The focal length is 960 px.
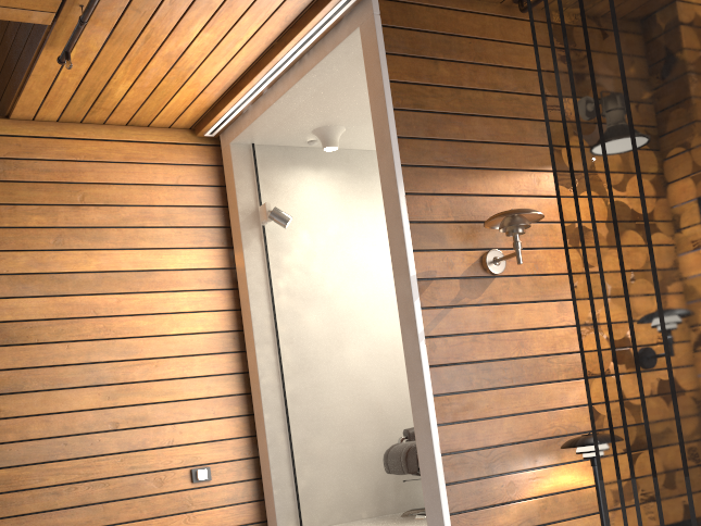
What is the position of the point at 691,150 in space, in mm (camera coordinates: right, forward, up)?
(649, 1813, 215)

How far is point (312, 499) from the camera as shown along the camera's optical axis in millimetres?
5914

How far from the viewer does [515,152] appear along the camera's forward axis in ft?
15.9

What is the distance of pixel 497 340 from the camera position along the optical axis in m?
4.53

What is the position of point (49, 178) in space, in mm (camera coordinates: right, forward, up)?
(-1737, 5818, 478)

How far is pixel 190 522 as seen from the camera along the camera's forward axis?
572 cm

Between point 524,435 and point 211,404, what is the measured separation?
223 centimetres

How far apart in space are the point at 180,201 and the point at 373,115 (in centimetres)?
195

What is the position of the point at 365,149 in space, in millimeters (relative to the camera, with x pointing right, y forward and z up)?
(109, 6666, 768)

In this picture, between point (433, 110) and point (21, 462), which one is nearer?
point (433, 110)

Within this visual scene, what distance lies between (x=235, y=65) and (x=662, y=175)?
12.9 ft

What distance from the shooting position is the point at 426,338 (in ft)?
14.3

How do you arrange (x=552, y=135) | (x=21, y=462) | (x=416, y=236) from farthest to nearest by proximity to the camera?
(x=21, y=462) > (x=416, y=236) > (x=552, y=135)

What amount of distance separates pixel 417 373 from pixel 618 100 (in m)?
2.62

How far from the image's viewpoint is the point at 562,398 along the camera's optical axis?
464cm

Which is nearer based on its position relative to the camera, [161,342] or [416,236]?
[416,236]

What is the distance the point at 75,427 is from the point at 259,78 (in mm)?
2215

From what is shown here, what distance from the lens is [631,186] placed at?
5.99 feet

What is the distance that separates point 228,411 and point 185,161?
1.59 meters

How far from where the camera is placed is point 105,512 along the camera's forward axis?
18.1 ft

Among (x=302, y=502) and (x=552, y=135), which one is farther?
(x=302, y=502)

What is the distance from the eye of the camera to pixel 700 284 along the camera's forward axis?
1.75m

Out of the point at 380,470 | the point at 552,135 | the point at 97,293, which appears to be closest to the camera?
the point at 552,135
